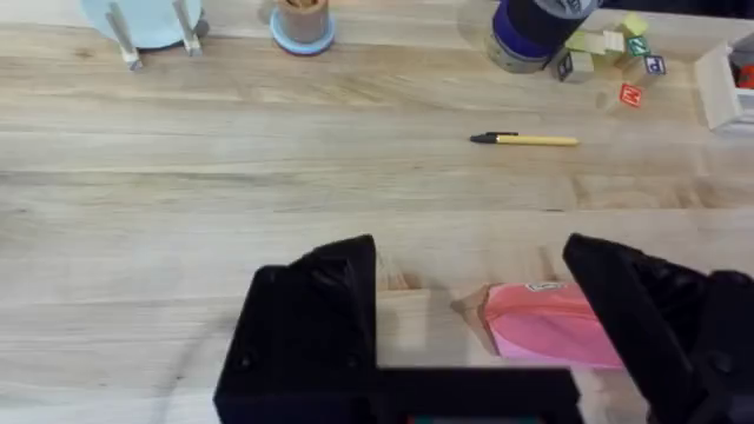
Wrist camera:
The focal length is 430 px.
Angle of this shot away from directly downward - 19 deg
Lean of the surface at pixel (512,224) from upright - 90 deg
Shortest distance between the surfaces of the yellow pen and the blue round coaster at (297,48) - 0.211 metres
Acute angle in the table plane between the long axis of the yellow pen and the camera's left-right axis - 4 deg
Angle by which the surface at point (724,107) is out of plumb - 3 deg
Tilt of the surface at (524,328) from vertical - 23 deg
